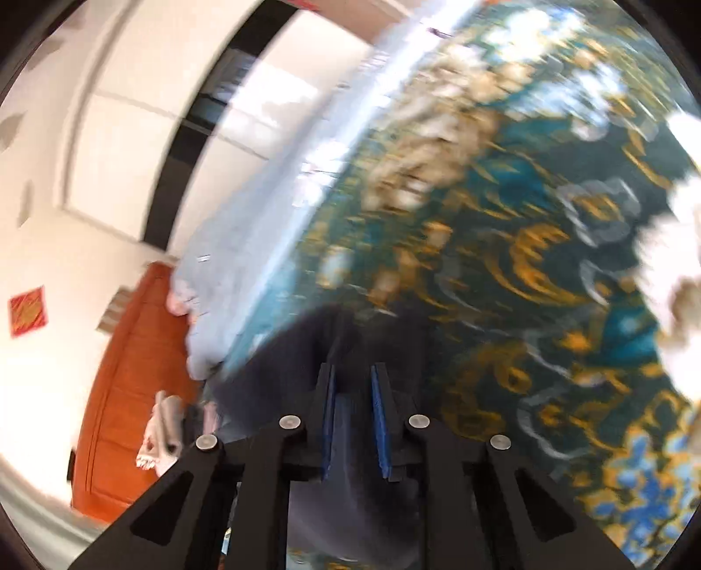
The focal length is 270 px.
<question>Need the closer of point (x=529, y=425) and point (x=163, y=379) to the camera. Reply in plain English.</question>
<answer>Pretty sure it's point (x=529, y=425).</answer>
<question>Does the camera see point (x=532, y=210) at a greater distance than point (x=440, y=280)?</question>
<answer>no</answer>
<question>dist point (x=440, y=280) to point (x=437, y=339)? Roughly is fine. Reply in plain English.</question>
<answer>About 0.05 m, straight-line.</answer>
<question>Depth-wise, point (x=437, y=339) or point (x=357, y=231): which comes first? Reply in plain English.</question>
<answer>Point (x=437, y=339) is closer.</answer>
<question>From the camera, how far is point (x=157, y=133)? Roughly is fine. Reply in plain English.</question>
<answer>Roughly 1.21 m from the viewpoint.</answer>
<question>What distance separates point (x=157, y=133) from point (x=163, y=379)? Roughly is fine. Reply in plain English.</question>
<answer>roughly 1.58 m</answer>
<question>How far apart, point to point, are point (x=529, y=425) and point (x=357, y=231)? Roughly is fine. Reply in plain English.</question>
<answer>0.32 m or so.</answer>
